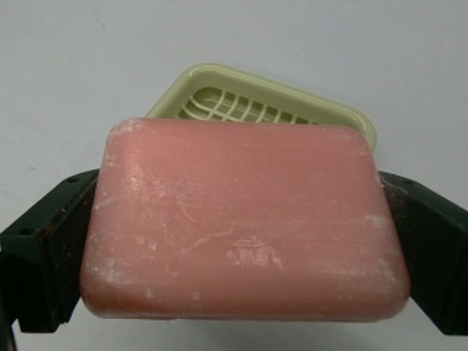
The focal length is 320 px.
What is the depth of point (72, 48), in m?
0.284
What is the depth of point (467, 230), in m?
0.064
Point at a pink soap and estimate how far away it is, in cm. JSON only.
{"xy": [242, 231], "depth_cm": 7.1}
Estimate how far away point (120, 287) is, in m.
0.064
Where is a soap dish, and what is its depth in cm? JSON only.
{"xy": [217, 92], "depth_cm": 21.2}
